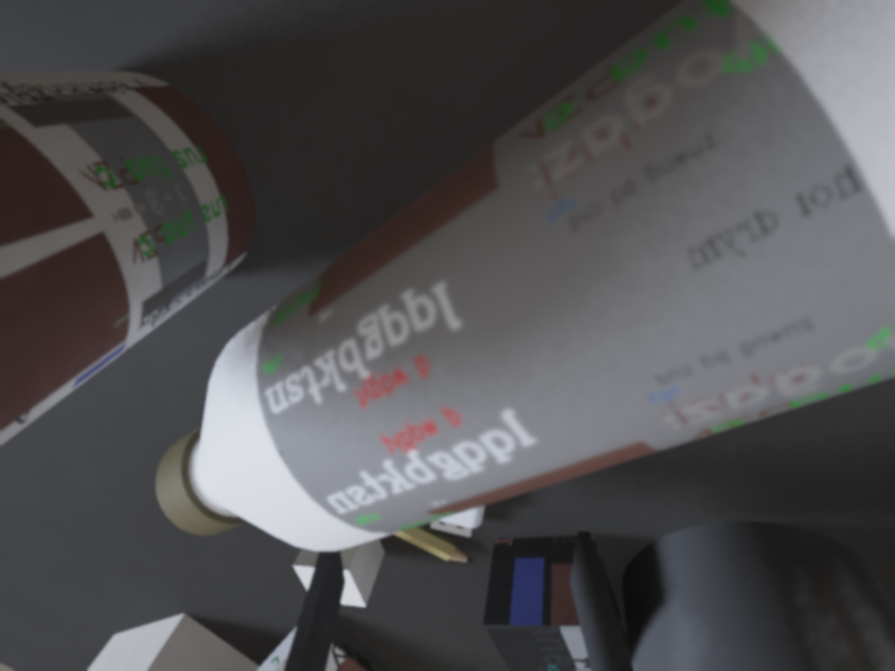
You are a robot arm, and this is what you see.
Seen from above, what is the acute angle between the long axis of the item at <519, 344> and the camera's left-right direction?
37°
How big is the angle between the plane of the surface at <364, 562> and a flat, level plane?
90°
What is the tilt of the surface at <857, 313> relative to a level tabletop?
4°
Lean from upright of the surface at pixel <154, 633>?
0°
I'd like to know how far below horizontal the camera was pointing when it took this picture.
56°
